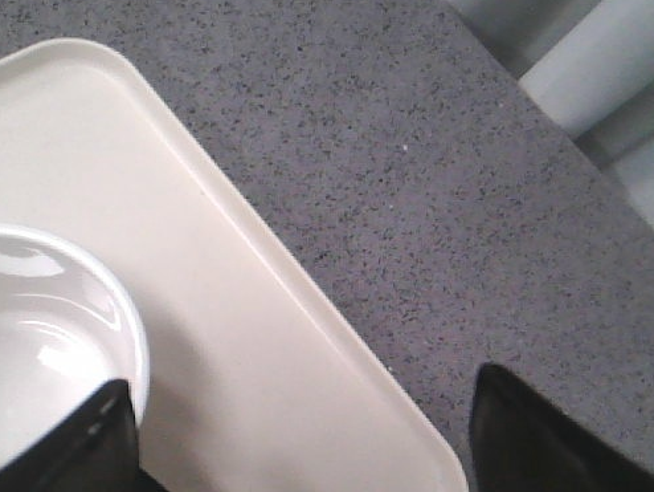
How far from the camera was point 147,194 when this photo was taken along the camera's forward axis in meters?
0.313

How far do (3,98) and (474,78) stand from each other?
27.0 cm

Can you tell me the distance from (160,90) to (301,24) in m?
0.099

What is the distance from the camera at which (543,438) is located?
90 mm

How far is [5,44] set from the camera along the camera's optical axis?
1.054 ft

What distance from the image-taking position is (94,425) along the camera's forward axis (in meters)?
0.094

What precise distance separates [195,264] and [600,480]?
0.810 ft

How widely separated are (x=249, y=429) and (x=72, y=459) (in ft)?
0.683

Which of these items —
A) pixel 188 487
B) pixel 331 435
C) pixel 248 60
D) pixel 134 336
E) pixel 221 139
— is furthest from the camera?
pixel 248 60

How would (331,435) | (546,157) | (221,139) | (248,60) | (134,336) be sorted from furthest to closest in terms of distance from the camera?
(546,157), (248,60), (221,139), (331,435), (134,336)

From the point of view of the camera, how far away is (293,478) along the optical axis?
0.285 meters

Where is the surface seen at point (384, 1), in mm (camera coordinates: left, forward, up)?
(-36, 413, 153)

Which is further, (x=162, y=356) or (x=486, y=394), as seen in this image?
(x=162, y=356)

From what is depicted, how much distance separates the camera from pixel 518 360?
347 millimetres

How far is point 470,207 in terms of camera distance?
0.375 m

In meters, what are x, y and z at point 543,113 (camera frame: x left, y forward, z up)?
(-0.137, 0.420, 0.084)

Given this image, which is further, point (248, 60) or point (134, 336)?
point (248, 60)

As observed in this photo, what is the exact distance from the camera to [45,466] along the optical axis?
0.083 metres

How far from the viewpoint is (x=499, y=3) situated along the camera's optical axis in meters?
0.439

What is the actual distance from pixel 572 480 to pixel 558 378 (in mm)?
288

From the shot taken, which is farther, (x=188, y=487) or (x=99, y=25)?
(x=99, y=25)

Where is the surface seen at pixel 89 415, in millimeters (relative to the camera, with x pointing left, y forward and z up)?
(35, 96, -25)

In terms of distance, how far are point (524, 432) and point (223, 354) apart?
21.6 centimetres
